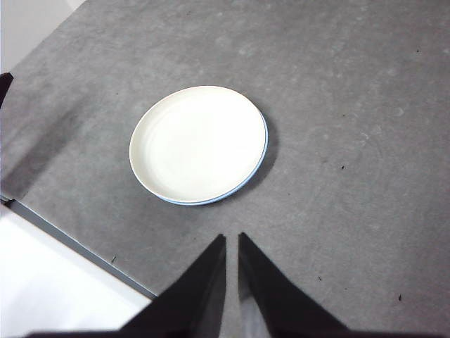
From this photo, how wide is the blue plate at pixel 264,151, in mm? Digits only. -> 203
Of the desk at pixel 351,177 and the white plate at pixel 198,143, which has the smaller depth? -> desk
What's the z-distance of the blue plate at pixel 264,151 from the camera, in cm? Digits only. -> 43
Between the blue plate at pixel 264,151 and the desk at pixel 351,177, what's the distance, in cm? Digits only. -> 12
